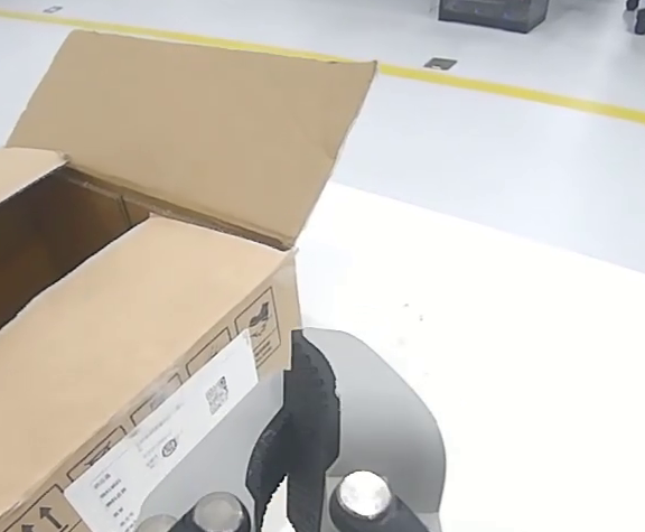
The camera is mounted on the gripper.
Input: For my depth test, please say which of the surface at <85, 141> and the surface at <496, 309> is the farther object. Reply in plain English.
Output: The surface at <496, 309> is further away.
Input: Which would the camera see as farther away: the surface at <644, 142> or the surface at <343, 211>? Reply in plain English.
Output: I think the surface at <644, 142>.
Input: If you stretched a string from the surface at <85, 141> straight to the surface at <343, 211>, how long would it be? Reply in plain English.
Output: Straight line: 11.3 inches.
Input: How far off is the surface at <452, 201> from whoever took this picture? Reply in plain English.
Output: Looks like 68.7 inches.
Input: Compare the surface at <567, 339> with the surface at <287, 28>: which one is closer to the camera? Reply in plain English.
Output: It looks like the surface at <567, 339> is nearer.
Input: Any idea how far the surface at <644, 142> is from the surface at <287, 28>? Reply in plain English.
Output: roughly 73.0 inches
